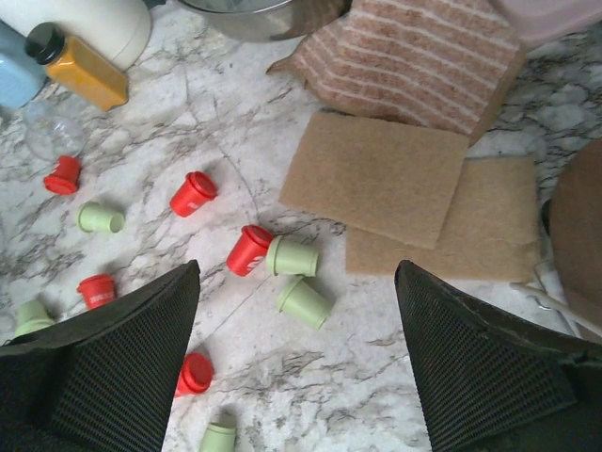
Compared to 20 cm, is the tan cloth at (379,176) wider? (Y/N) N.
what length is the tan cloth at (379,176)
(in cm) 14.7 cm.
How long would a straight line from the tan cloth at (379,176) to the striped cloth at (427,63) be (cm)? 10.0 cm.
